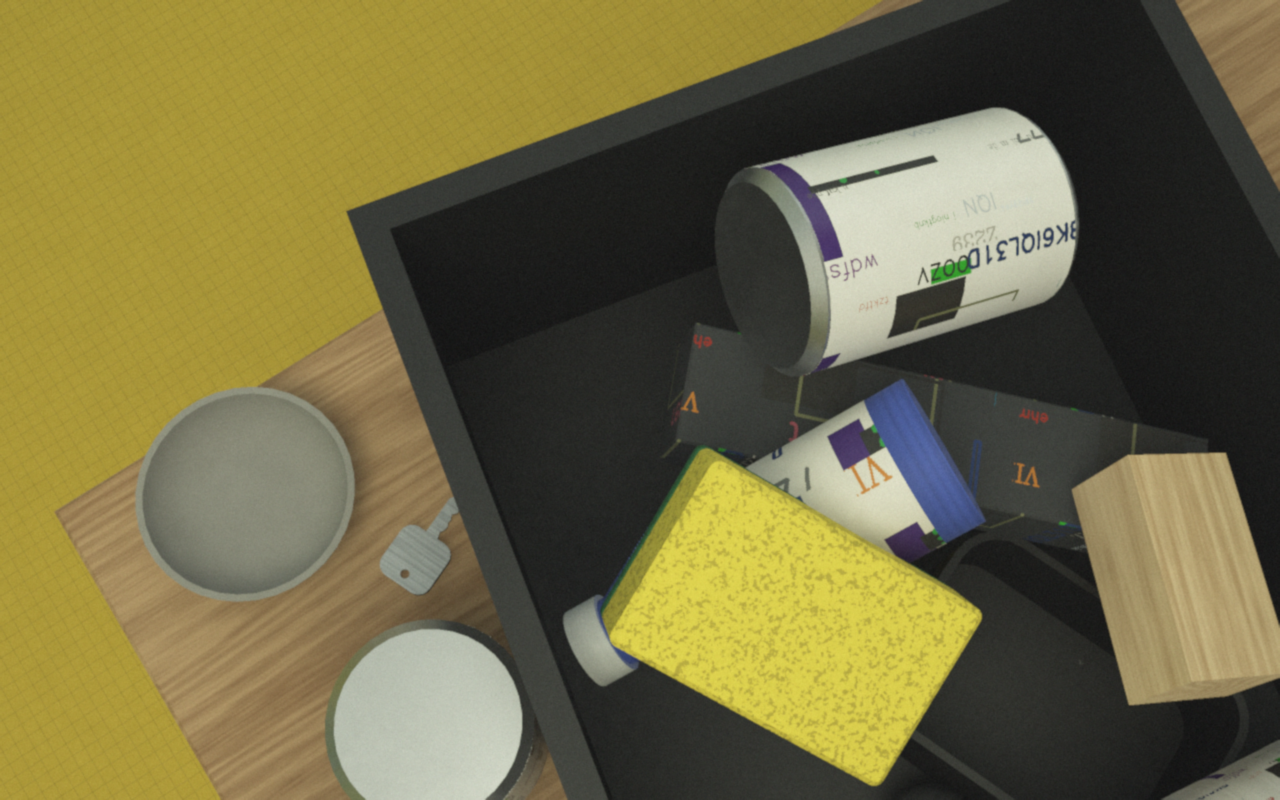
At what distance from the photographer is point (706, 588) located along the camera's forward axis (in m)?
0.476

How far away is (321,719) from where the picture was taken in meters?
0.643

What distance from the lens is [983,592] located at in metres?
0.652

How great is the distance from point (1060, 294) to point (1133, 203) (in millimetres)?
90

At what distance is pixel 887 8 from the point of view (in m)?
0.731

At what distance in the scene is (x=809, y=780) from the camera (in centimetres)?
63.4

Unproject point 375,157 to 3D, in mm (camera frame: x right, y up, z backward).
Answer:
(-249, 228, -1434)

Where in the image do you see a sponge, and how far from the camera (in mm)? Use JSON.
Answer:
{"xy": [787, 617], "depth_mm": 481}

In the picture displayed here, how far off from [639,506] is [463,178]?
0.642 feet

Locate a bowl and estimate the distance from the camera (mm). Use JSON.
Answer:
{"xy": [245, 494], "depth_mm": 664}

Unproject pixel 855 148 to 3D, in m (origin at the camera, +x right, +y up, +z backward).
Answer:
(0.074, 0.086, -0.523)

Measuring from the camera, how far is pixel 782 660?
1.584 ft

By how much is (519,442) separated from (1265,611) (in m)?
0.311

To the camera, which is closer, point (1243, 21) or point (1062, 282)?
point (1062, 282)

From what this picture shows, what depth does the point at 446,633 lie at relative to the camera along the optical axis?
54.3 cm

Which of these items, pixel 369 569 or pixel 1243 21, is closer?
pixel 369 569

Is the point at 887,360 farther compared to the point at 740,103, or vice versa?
the point at 887,360

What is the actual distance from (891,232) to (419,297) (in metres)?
0.190

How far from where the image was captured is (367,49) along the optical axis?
146.3 cm
